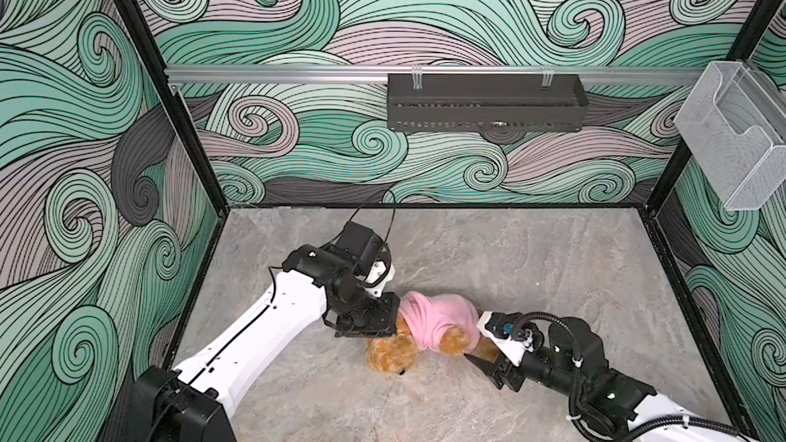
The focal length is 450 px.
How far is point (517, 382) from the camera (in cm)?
72.8
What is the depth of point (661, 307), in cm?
103.3
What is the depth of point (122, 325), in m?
0.871
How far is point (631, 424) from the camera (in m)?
0.564
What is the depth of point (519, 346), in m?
0.682
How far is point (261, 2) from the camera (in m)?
0.873
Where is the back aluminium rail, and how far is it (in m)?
(172, 74), 0.963 m
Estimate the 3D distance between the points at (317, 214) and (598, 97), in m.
0.751
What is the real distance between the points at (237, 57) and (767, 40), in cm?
105.9
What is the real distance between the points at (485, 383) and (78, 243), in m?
0.773
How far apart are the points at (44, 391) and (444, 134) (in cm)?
89.0
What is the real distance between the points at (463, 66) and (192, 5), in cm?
54.6
